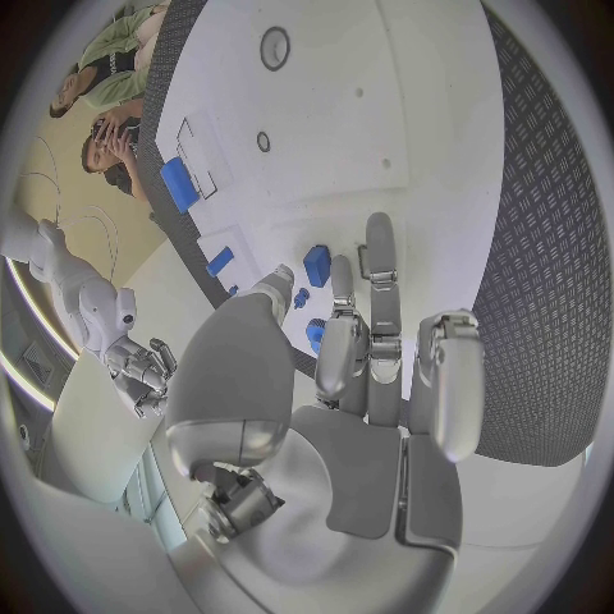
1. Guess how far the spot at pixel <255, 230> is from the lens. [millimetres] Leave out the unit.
174
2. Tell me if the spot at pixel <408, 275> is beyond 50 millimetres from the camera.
Yes.
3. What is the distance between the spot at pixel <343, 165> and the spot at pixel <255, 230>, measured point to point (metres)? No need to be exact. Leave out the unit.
0.12
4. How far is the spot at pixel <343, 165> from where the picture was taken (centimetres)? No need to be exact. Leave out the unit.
8
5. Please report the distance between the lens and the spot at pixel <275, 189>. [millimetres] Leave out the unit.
117
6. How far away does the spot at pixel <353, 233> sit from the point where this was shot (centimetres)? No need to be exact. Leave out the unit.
11
